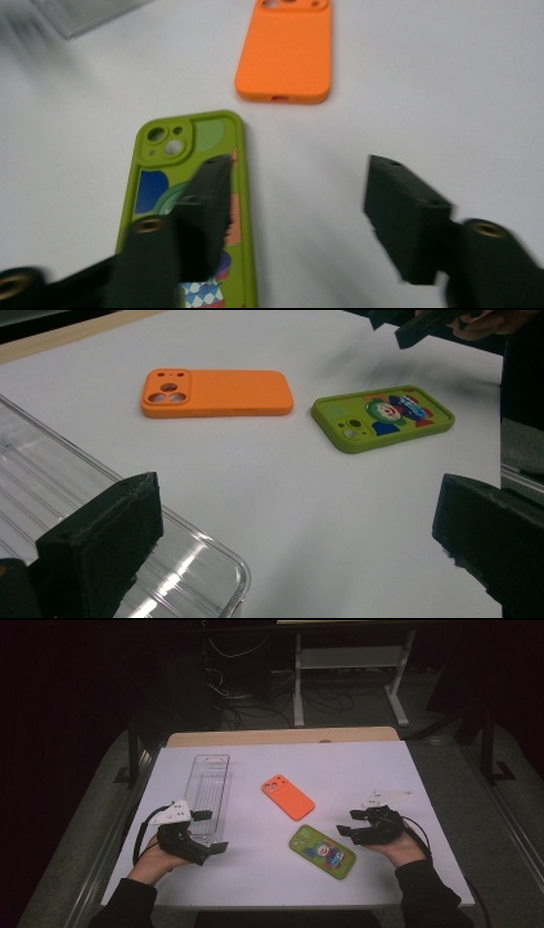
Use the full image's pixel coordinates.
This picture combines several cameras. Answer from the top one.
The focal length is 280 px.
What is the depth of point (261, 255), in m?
0.158
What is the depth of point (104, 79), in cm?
24.9
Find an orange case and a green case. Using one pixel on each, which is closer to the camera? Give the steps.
Orange case: pixel (286, 54), depth ≈ 23.0 cm
Green case: pixel (160, 186), depth ≈ 17.4 cm
Compare the depths: 17.4 < 23.0
Answer: green case
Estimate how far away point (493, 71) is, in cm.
21.7
